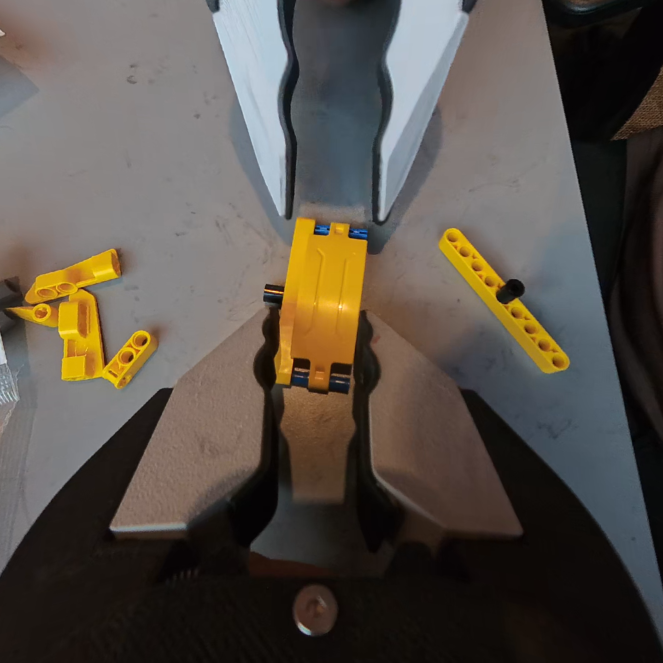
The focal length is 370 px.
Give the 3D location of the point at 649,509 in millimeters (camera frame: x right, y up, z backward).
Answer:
(202, -114, -237)

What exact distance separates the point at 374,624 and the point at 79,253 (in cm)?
17.4

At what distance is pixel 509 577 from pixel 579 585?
0.010 metres

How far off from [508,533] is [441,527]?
1.1 centimetres

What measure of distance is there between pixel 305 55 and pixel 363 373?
0.569ft

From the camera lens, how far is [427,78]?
123mm

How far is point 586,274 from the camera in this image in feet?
0.545

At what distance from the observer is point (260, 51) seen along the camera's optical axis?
0.405ft

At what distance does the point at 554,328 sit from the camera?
0.159 m

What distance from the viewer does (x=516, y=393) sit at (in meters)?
0.150

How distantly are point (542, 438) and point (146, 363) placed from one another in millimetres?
159

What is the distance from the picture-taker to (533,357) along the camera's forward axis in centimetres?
15.3

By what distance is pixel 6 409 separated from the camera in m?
0.130

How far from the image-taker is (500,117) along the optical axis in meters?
0.188

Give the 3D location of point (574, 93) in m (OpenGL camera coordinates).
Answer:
(0.316, 0.307, -0.514)

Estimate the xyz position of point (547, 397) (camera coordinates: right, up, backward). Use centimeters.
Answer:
(8.6, -2.7, -15.0)

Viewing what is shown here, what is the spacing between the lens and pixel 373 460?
0.074 m
